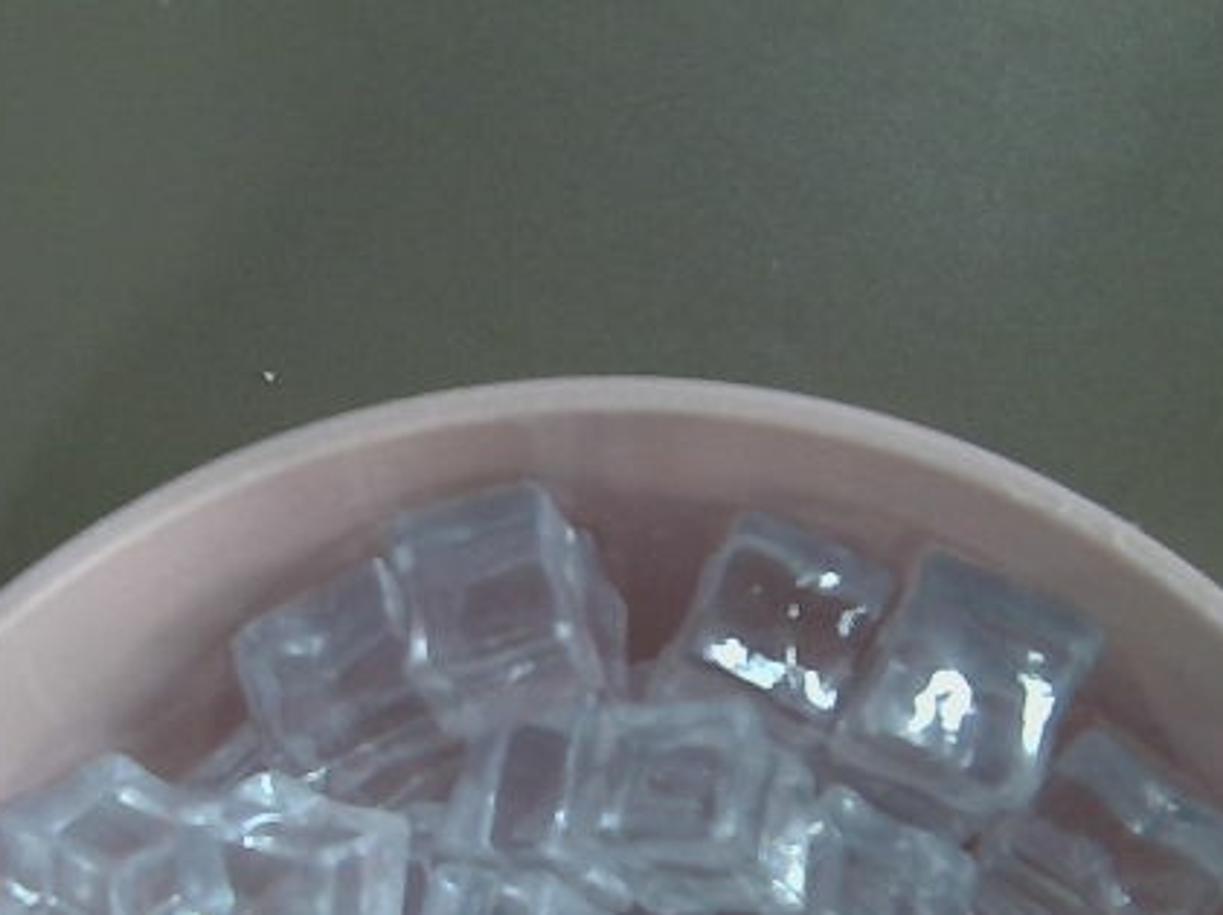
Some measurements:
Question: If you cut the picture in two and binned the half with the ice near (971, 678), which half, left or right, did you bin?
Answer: right

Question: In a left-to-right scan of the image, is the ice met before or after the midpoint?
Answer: after

